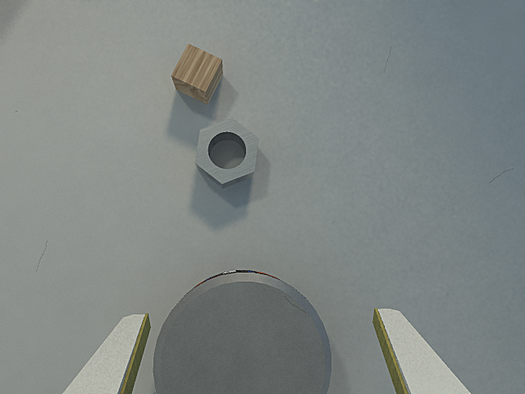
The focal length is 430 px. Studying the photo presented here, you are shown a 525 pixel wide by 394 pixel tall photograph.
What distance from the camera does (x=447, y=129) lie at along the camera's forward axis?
0.856 ft

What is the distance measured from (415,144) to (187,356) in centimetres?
17.4

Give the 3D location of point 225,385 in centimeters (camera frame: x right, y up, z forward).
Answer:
(-1.7, -8.7, 20.0)

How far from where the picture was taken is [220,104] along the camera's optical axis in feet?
0.83

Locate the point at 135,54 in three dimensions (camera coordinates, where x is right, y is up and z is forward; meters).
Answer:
(-0.075, 0.084, 0.254)

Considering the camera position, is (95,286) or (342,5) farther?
(342,5)

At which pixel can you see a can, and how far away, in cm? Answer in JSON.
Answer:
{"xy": [242, 339], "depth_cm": 20.3}

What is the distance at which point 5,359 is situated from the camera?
0.748ft

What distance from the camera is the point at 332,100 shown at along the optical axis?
258 millimetres

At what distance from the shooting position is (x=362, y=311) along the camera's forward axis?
9.59 inches

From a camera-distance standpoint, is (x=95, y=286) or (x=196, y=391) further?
(x=95, y=286)

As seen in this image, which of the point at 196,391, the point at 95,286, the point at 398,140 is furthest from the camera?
the point at 398,140

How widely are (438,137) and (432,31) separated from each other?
0.220 feet

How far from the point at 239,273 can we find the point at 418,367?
120mm

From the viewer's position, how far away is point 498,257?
253 millimetres

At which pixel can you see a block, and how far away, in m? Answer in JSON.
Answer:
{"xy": [198, 74], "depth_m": 0.233}

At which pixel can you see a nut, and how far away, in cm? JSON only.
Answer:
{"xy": [228, 134], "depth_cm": 23.9}

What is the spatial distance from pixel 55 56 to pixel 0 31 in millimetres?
35

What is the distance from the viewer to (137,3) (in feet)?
0.85

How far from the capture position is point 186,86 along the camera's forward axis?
0.782ft
